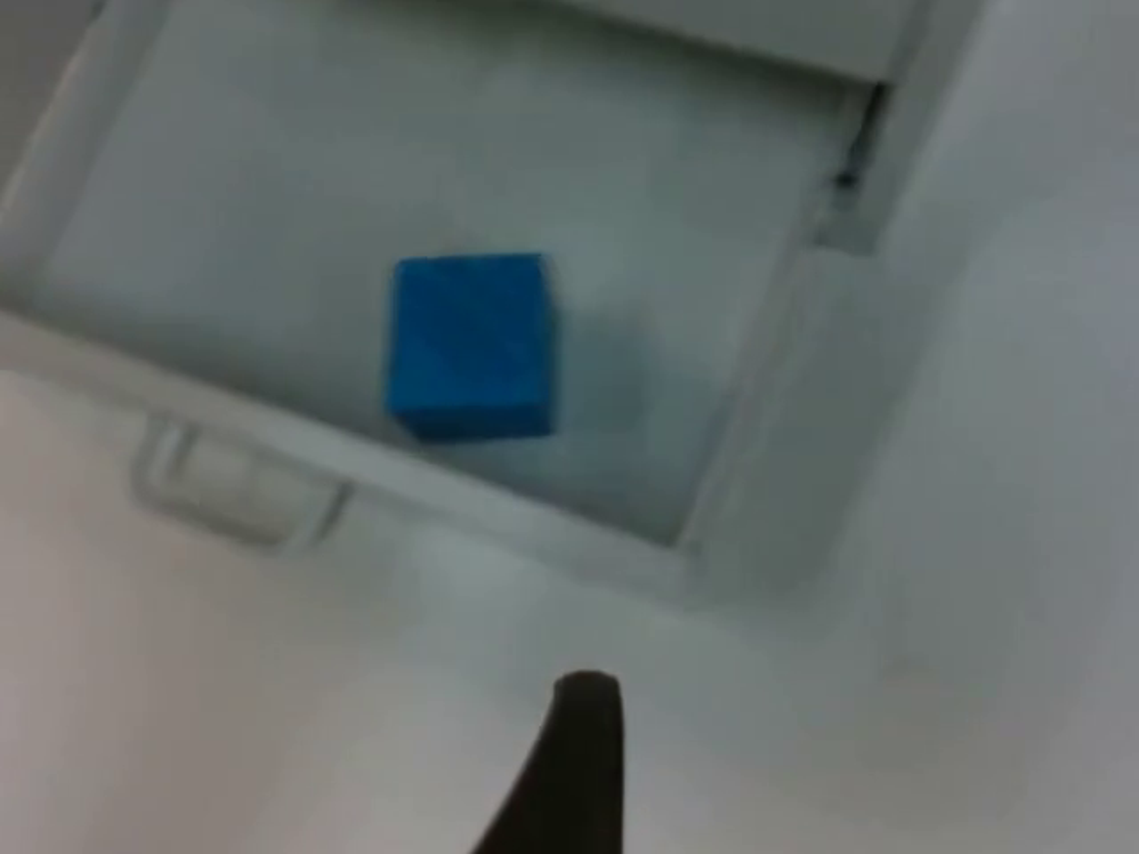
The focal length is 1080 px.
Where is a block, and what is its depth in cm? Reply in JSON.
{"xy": [472, 344], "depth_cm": 34.8}
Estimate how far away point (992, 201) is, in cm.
41.2
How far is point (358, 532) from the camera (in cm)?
39.0
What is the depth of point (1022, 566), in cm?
36.8
